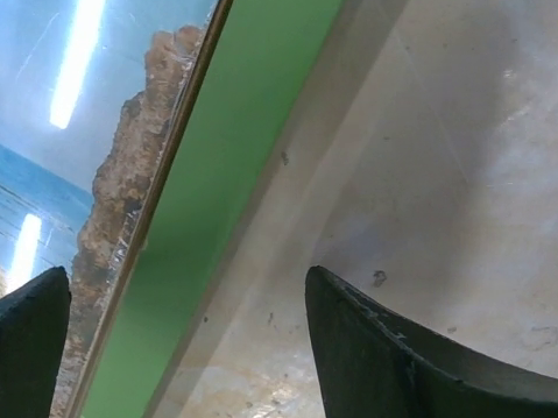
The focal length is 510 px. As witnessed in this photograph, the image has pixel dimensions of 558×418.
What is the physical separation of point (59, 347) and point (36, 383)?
20 mm

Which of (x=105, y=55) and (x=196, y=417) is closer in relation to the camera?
(x=105, y=55)

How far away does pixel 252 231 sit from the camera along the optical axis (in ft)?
0.501

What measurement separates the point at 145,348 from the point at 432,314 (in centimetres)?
9.5

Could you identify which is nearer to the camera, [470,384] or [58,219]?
[470,384]

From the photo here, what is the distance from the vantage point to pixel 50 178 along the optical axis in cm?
15.8

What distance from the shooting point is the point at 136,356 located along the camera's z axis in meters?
0.175

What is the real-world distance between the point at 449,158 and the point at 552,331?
2.27 inches

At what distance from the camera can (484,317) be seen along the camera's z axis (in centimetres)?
15.1

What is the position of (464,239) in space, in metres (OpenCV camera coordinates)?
(0.048, 0.008, 0.142)

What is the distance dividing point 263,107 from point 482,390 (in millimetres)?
85

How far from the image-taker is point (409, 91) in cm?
12.8

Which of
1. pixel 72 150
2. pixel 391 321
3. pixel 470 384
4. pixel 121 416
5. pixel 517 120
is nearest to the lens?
pixel 470 384

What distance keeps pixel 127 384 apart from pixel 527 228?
14.0cm

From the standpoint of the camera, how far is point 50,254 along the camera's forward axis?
0.171 meters

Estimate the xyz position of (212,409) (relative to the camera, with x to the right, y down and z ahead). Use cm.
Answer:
(-2.6, 7.6, 18.9)

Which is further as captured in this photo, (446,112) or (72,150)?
(72,150)

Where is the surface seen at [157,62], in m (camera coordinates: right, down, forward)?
(-0.034, -0.041, 0.135)

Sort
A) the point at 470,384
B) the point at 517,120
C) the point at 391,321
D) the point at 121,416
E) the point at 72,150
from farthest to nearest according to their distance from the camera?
the point at 121,416, the point at 72,150, the point at 517,120, the point at 391,321, the point at 470,384

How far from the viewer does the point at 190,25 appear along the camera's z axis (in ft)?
0.425

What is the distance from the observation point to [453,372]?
80mm

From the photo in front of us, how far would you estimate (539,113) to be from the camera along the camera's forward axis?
4.95 inches

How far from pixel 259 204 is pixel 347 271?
33mm
